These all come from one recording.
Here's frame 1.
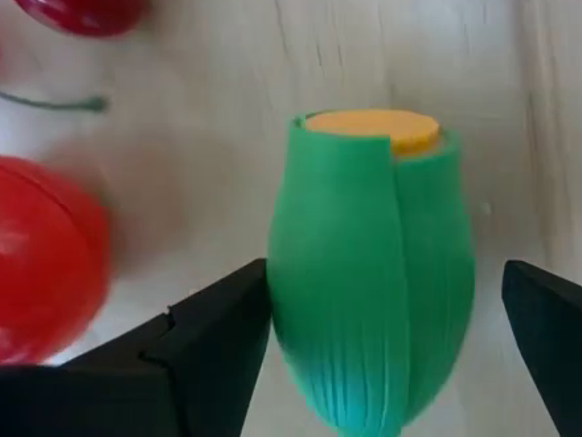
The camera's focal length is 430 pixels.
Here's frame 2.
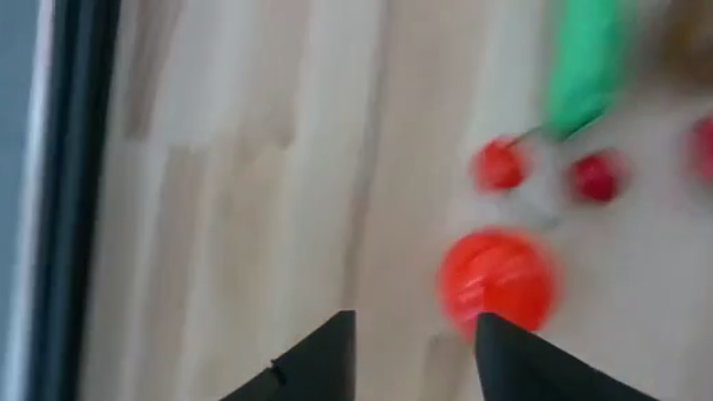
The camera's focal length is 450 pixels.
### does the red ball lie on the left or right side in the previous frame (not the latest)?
Left.

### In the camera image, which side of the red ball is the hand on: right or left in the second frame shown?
Left.

